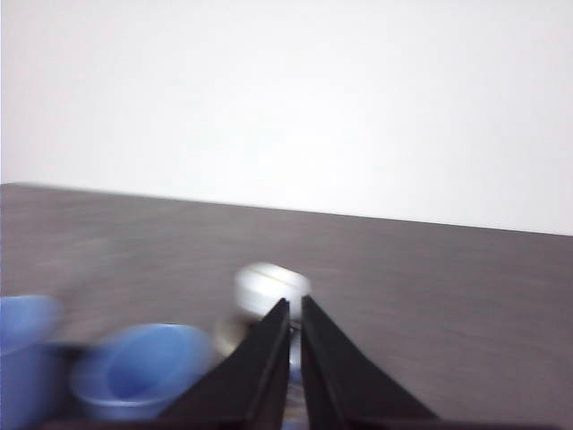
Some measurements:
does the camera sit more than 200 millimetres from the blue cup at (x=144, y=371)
Yes
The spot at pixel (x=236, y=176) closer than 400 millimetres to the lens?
No
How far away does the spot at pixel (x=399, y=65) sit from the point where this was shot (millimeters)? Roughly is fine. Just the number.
648
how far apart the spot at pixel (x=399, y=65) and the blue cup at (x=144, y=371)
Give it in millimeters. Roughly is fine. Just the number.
562
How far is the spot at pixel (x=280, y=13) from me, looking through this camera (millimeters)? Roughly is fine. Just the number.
656
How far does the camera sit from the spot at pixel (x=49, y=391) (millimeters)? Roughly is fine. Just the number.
387
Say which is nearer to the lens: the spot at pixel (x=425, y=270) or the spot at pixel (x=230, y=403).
spot at pixel (x=230, y=403)
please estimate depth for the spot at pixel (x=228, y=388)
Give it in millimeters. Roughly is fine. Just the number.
75
